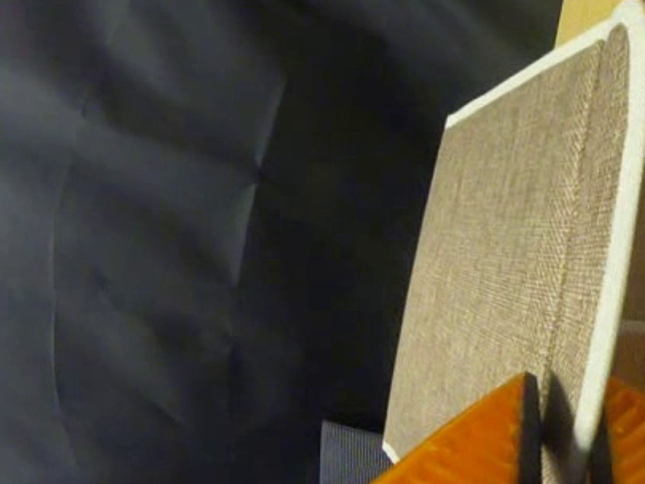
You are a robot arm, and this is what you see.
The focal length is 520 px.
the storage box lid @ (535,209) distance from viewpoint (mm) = 168
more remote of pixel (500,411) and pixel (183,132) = pixel (183,132)
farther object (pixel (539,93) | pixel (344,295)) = pixel (344,295)
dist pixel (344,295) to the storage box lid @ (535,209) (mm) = 855
